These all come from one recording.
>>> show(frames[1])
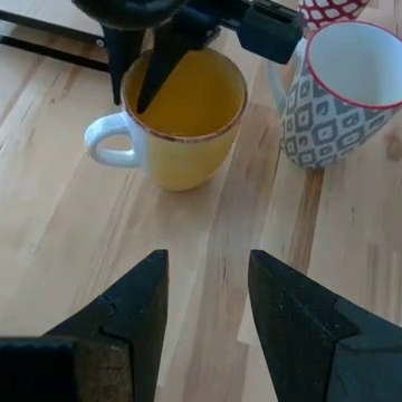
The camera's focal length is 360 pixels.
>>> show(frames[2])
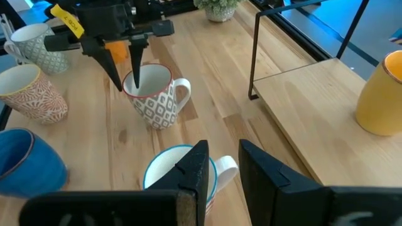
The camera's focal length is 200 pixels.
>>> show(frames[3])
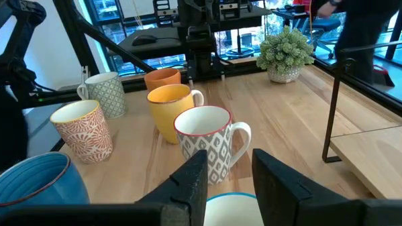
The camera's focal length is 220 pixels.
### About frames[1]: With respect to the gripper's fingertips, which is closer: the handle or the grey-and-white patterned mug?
the handle

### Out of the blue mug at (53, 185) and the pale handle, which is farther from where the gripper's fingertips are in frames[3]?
the blue mug

